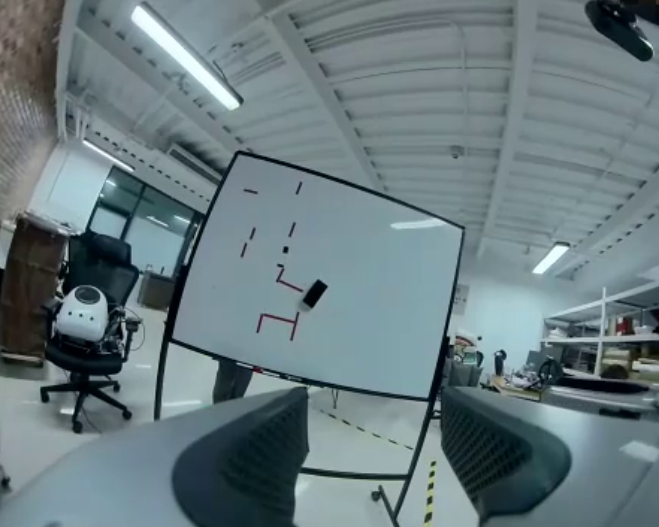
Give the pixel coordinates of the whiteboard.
(347, 305)
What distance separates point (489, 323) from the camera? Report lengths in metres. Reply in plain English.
3.33 m or so.
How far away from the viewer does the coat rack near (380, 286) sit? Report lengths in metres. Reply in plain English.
I'd need a view that shows the coat rack, and this one doesn't.
